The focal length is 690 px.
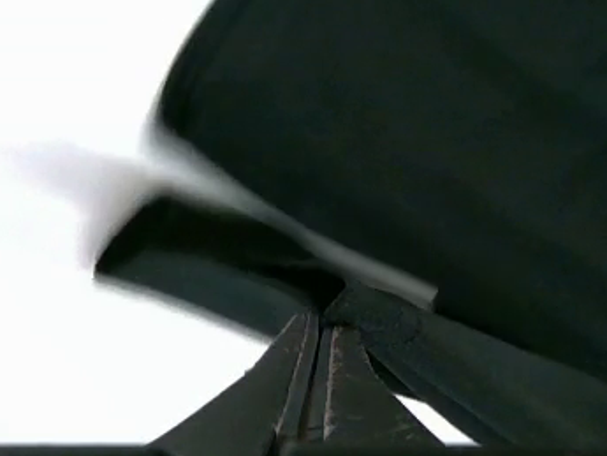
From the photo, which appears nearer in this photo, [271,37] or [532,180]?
[271,37]

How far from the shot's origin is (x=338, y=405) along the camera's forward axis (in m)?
0.094

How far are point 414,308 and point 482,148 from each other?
9.5 cm

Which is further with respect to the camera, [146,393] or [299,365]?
[146,393]

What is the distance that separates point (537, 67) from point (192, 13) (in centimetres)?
17.2

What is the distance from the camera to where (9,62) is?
0.294 metres

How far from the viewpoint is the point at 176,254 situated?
335 millimetres

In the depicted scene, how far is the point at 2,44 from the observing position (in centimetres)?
29.1

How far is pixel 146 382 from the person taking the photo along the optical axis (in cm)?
36.9

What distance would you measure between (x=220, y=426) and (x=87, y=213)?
0.844 feet

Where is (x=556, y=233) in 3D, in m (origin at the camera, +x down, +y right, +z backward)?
(0.003, 0.147, -0.392)

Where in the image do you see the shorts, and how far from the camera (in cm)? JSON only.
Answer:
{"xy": [537, 127], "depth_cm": 36.1}

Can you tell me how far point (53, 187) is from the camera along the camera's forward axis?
318mm

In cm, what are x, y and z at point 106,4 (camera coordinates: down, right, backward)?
(-9.2, -8.1, -29.4)

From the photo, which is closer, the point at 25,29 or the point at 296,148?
the point at 25,29

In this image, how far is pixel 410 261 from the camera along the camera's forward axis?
0.377 m

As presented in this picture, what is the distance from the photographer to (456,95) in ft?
1.124

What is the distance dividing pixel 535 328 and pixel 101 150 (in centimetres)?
26.9
